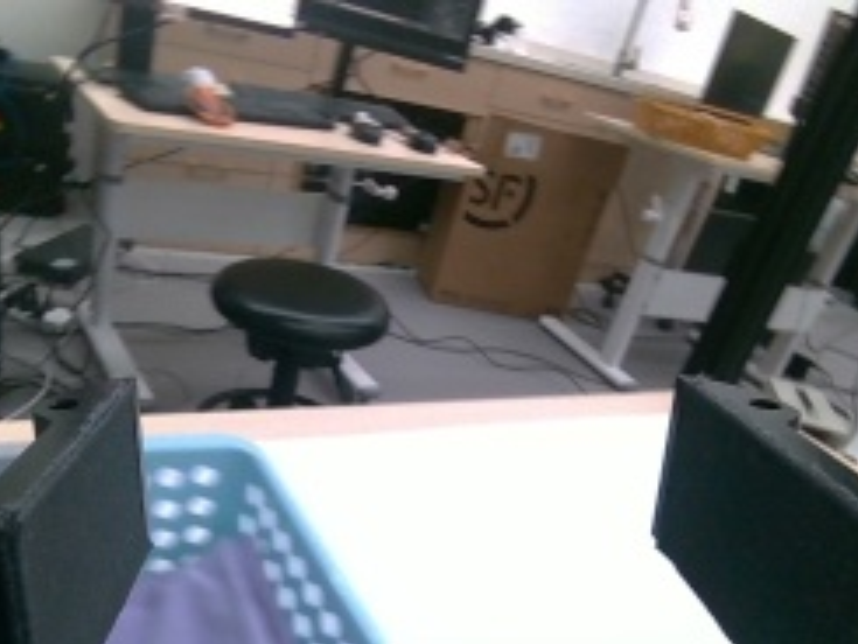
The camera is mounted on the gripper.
Would the cardboard box at x=509, y=239 make it through a 100 cm-wide passage?
Options: No | Yes
Yes

